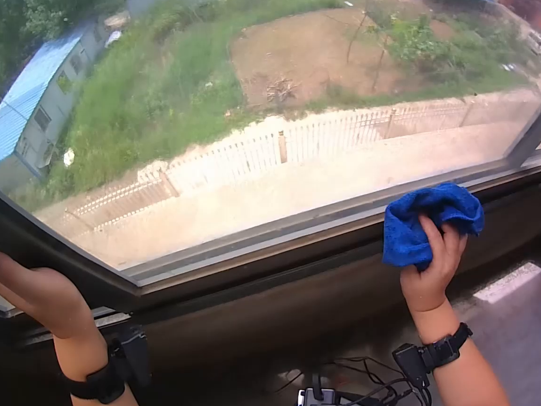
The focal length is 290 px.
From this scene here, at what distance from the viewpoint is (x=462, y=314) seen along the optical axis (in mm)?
1261

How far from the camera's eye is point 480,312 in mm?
1232

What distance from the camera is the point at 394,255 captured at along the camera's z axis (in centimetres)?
29.6

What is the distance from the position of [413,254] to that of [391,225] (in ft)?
0.135

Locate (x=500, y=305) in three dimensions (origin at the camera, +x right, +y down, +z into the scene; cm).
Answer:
(132.1, 56.2, 121.2)

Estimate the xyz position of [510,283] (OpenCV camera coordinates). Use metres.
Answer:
(1.448, 0.453, 1.266)

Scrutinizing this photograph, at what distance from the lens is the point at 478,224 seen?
13.17 inches

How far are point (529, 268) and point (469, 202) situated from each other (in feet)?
6.046

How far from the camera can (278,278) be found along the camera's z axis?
37.6cm

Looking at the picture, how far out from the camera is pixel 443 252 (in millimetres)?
294

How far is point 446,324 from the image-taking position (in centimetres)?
30.5

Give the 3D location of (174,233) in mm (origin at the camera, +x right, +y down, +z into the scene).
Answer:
(-150, 44, 434)

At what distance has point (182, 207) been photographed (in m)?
0.475

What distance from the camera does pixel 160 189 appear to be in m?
5.809

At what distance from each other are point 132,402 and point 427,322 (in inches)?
14.91
